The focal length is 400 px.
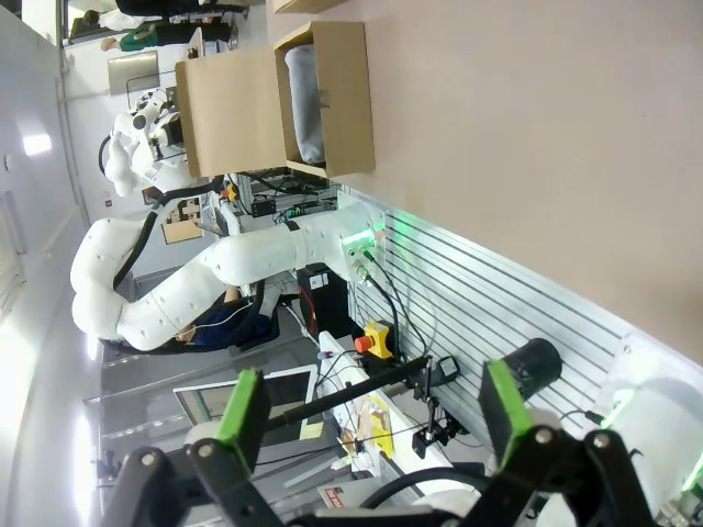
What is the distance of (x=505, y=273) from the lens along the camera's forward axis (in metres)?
0.618

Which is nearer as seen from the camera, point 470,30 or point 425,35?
point 470,30

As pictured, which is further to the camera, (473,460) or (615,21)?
(473,460)

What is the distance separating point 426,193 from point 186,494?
0.485 m

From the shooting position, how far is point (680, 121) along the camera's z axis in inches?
8.07

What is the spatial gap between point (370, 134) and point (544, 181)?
0.321 meters

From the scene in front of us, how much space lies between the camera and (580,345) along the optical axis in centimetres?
49.7

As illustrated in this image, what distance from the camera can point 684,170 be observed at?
215 mm

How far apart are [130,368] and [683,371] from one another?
434.8 cm

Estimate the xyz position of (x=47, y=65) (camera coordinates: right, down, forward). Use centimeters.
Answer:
(-375.6, -254.0, 336.0)

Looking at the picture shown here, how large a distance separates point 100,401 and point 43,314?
3.332 feet

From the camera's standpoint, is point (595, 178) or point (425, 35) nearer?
point (595, 178)

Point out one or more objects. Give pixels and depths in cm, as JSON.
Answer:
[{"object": "table", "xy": [527, 142], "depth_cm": 34.8}]

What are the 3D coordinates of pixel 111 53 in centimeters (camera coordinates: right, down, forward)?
(-334.3, -302.7, 419.5)

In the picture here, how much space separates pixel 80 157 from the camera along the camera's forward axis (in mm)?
4483

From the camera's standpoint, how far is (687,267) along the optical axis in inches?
9.11

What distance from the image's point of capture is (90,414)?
116.54 inches

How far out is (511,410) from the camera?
10.2cm
